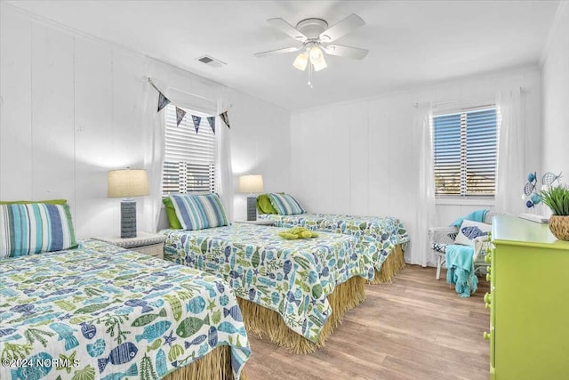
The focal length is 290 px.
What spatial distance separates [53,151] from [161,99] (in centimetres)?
121

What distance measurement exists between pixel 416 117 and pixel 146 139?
3.58 m

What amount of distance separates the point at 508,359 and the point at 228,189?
10.9 ft

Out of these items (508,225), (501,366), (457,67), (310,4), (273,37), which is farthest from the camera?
(457,67)

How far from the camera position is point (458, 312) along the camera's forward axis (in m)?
2.68

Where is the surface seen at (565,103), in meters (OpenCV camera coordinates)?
(2.16, -0.66, 2.25)

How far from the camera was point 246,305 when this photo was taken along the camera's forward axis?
7.96 feet

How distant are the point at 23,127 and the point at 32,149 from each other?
173 mm

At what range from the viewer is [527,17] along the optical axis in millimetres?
2451

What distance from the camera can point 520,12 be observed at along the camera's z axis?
7.78ft

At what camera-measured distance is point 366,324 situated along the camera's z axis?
247 cm

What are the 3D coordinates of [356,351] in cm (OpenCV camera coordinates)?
(51, 113, 205)

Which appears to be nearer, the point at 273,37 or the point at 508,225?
the point at 508,225

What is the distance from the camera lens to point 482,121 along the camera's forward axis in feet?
12.6

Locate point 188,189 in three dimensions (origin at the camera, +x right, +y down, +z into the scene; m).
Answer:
(-1.21, -0.01, 3.71)

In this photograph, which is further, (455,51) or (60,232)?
(455,51)

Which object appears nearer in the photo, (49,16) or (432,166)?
(49,16)

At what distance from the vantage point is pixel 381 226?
148 inches

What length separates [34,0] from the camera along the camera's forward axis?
7.23 feet

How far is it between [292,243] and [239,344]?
1113 millimetres

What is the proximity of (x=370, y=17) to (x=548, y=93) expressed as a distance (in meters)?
2.16

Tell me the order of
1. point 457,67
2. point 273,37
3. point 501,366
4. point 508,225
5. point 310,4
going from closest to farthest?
point 501,366
point 508,225
point 310,4
point 273,37
point 457,67

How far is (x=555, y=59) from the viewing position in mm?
2631
